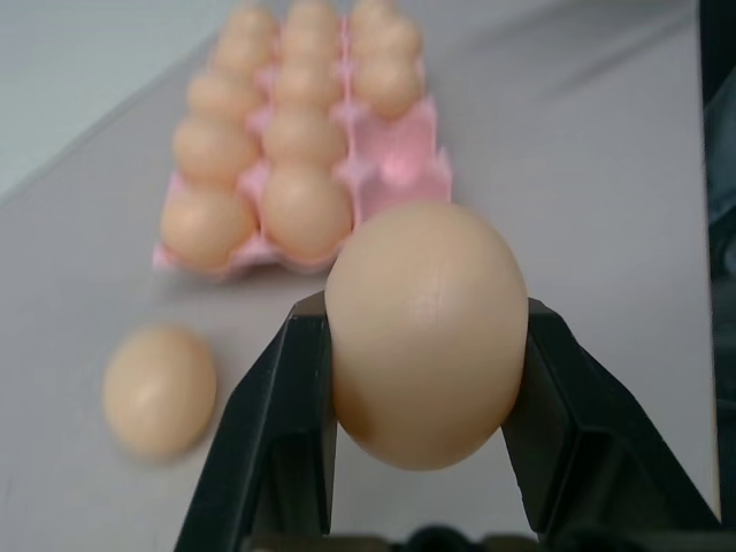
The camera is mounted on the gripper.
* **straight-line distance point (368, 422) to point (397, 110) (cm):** 20.8
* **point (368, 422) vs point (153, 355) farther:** point (153, 355)
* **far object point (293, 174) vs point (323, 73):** point (323, 73)
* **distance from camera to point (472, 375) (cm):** 7.0
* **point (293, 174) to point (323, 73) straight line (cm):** 8.9
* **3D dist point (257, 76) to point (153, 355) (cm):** 19.0
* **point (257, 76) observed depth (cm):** 27.4
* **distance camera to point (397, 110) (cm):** 24.7
